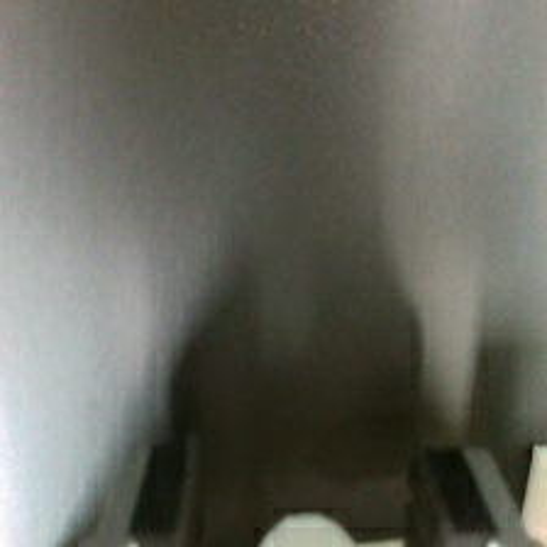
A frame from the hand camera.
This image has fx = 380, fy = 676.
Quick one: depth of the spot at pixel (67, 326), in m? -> I'd say 0.077 m.
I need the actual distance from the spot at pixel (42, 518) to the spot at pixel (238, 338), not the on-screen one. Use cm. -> The distance is about 5.1 cm.
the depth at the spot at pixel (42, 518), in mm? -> It's about 87 mm away.
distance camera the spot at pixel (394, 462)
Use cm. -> Maybe 9.2 cm.
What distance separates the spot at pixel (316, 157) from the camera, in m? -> I'd estimate 0.073 m.
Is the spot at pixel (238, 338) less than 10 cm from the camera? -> Yes.
